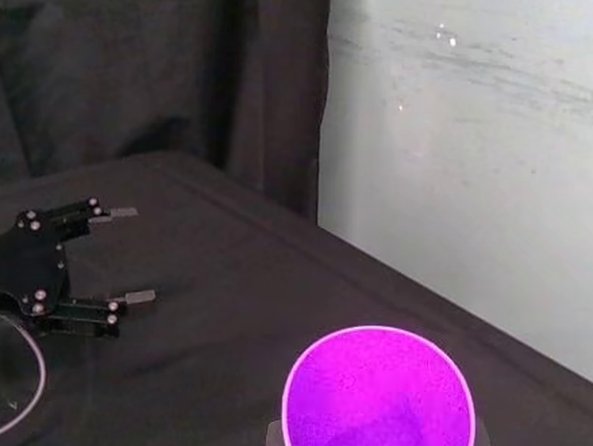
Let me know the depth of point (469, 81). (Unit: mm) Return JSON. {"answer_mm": 722}
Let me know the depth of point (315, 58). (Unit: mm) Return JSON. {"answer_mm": 785}
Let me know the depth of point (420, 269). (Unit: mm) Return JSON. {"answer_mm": 894}
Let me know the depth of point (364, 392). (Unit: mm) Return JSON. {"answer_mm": 181}
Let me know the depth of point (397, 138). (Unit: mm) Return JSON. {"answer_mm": 857}
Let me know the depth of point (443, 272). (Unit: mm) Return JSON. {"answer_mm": 854}
